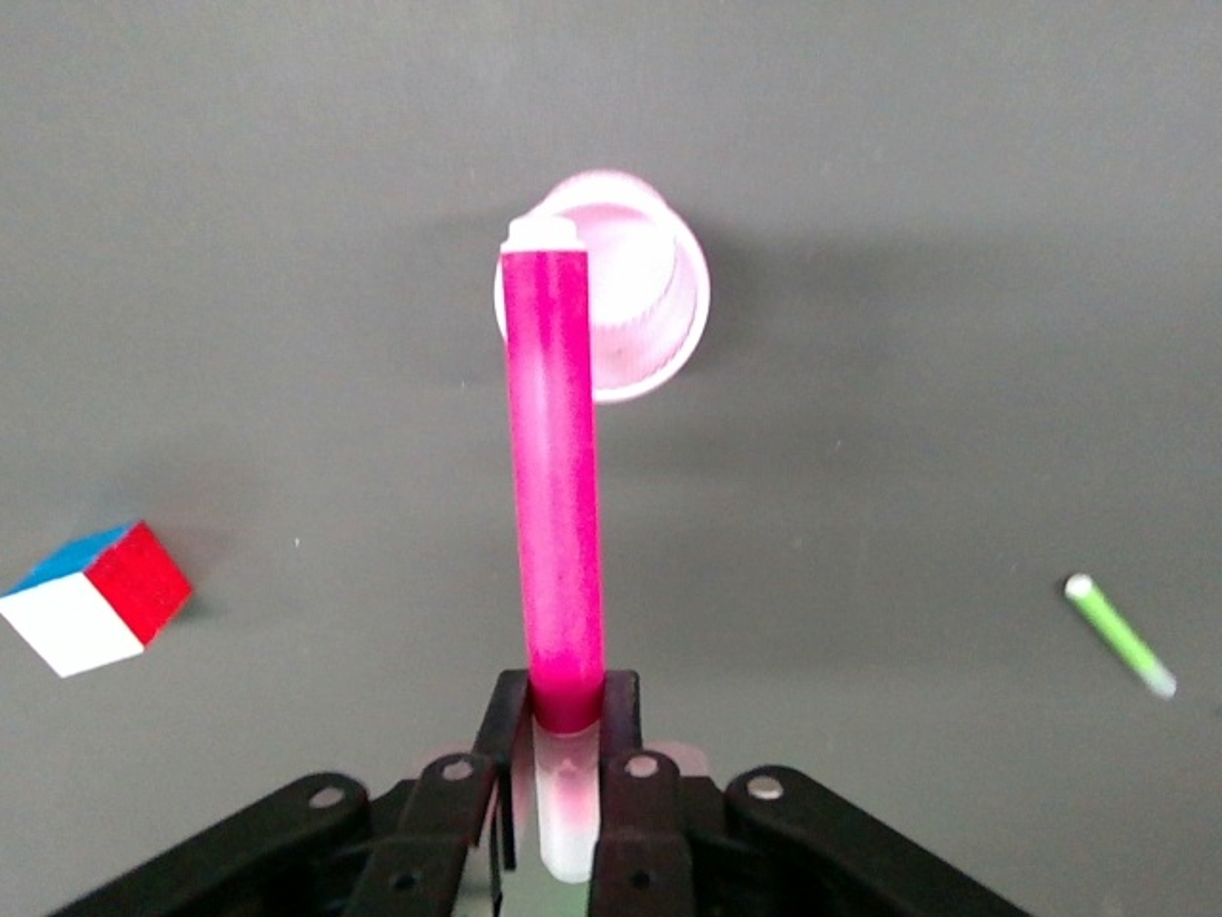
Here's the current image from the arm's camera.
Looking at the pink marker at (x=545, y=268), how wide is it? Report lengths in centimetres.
1.5 cm
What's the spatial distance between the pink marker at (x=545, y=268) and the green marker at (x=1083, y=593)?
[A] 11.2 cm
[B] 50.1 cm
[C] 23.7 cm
[B]
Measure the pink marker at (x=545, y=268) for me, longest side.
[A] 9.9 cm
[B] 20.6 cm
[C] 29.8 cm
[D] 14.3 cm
[A]
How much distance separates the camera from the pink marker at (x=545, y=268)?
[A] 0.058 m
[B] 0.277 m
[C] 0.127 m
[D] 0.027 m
[C]
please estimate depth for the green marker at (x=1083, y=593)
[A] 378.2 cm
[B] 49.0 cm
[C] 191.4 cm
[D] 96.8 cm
[B]
